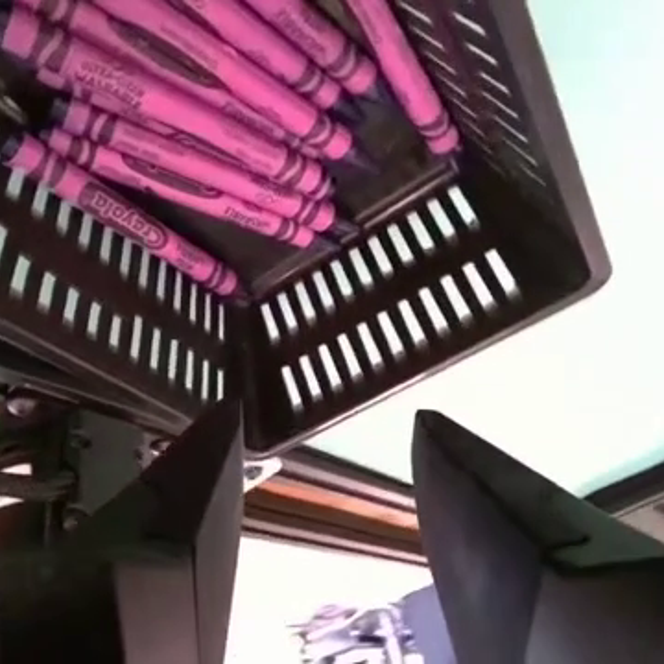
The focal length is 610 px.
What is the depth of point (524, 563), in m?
0.065
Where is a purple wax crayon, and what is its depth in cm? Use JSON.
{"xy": [124, 168], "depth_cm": 14.5}
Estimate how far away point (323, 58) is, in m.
0.133
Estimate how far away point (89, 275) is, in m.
0.145
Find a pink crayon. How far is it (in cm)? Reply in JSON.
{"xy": [74, 185], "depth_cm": 14.0}
